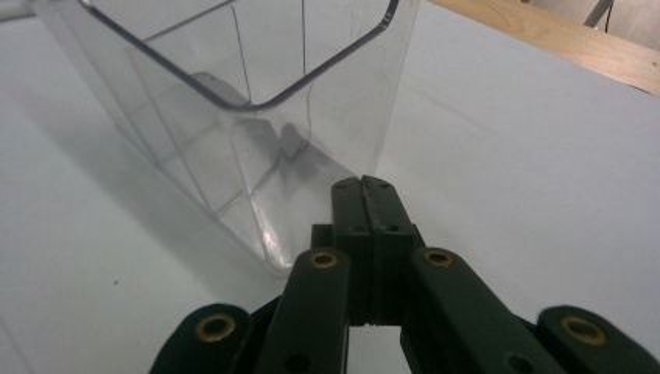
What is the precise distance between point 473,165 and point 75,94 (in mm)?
216

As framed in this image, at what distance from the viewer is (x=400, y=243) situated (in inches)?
3.03

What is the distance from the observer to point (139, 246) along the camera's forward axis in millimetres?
136

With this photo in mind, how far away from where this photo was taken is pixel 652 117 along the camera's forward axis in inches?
7.45

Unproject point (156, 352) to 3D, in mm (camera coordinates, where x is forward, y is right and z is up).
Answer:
(114, -59, -57)

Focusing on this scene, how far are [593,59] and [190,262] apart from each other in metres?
0.309

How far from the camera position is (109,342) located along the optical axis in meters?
0.116

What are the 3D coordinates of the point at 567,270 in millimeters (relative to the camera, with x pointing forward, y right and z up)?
(136, 96, -34)

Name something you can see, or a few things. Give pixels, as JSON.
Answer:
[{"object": "clear plastic compartment box", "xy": [235, 117]}]

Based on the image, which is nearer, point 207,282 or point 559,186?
point 207,282

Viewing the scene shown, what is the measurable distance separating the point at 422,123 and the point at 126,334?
160 mm

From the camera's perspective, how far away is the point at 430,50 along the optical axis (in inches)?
8.63

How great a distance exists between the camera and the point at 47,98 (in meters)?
0.183

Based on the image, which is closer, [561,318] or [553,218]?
[561,318]

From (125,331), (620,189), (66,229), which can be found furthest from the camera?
(620,189)

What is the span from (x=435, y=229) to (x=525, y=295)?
41mm

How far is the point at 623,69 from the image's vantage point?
249 millimetres

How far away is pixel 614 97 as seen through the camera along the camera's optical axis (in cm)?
19.8
